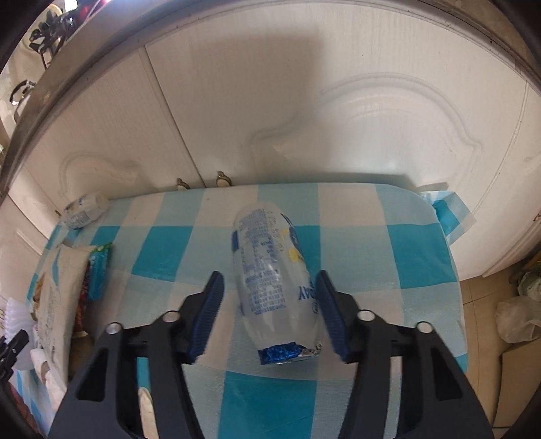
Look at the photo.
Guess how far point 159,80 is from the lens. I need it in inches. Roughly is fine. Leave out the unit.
5
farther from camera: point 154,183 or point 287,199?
point 154,183
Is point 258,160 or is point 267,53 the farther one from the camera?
point 258,160
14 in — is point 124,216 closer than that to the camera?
Yes.
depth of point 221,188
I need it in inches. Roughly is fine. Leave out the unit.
8
